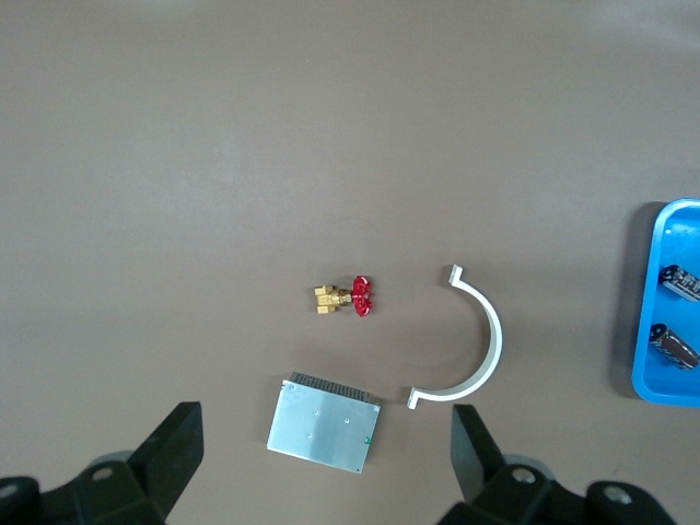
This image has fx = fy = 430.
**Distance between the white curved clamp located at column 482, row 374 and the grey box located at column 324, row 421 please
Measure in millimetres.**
roughly 215 millimetres

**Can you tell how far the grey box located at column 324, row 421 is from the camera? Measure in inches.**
21.6 inches.

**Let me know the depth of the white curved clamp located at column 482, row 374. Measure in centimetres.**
Close to 55.2 centimetres.

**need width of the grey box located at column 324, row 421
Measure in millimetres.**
Just about 131 millimetres.

